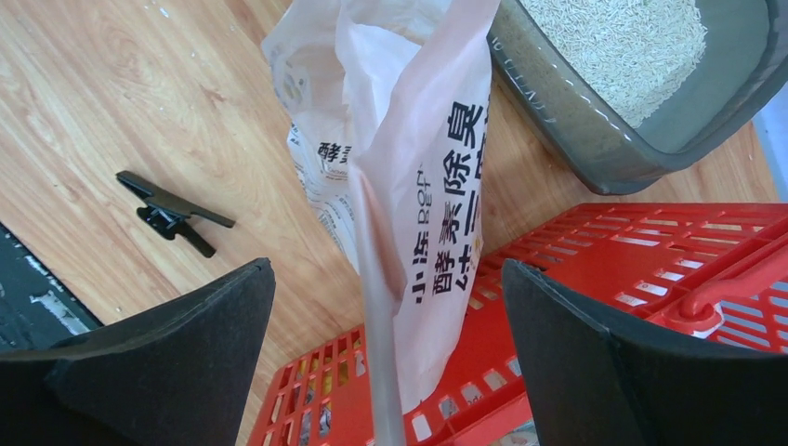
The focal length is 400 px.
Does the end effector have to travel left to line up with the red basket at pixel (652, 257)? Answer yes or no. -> no
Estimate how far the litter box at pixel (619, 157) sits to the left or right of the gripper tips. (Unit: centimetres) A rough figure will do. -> I'd say 20 cm right.
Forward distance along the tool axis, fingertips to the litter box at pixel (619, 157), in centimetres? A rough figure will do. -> 17 cm from the fingertips.
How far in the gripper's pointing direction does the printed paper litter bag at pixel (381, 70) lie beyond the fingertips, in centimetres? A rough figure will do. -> Approximately 7 cm.
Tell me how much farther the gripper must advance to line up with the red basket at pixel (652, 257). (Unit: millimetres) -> It's 67 mm.
